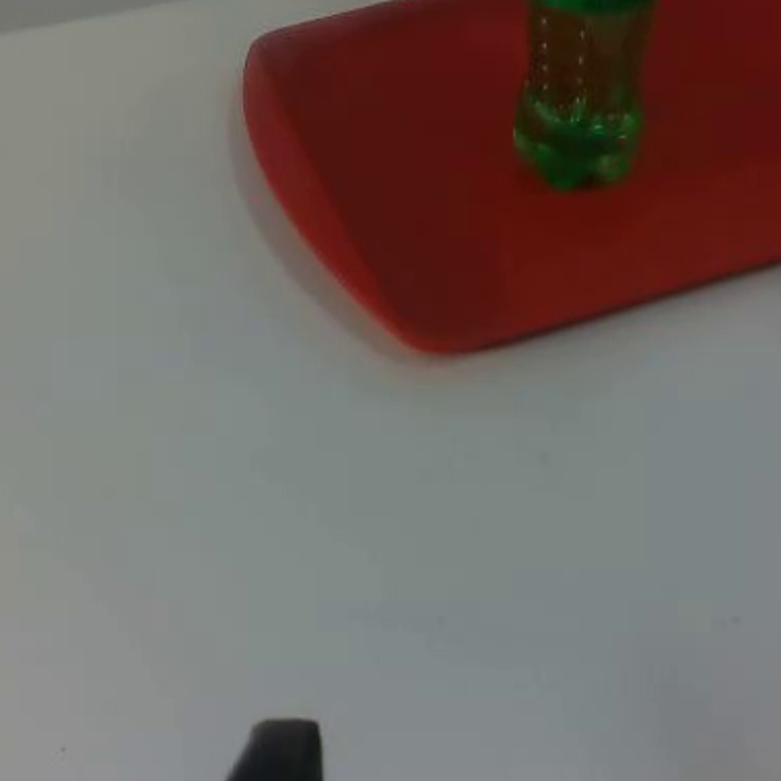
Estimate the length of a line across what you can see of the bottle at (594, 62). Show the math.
Real size ≈ 4.8 cm
Edges: (533, 60), (642, 65)
Apparent size = sqrt((642 - 533)^2 + (65 - 60)^2) = 109 px
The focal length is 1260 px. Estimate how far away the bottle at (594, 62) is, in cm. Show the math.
Distance = focal length * real size / apparent size = 1260 * 4.8 / 109 = 55.5 cm
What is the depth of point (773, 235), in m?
0.577
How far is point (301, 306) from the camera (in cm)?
56.7
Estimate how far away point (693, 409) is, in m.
0.519
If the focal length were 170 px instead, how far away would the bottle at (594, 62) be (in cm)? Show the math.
Distance = focal length * real size / apparent size = 170 * 4.8 / 109 = 7.5 cm
